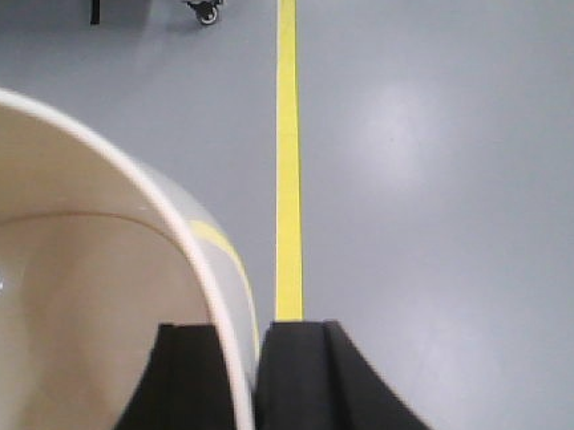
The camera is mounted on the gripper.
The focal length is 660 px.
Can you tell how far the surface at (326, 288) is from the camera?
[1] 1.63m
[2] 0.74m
1
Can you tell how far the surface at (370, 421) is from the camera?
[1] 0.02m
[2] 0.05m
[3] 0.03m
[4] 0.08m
4
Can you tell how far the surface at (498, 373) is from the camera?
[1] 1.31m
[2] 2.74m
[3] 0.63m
1
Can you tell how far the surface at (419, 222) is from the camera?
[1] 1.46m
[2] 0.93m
1
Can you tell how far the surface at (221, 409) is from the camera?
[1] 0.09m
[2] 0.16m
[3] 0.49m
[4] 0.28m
1
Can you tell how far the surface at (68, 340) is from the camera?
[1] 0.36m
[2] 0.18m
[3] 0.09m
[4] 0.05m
2
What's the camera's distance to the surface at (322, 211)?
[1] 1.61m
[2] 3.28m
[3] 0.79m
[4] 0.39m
1
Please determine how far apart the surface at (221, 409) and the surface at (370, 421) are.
0.02m.
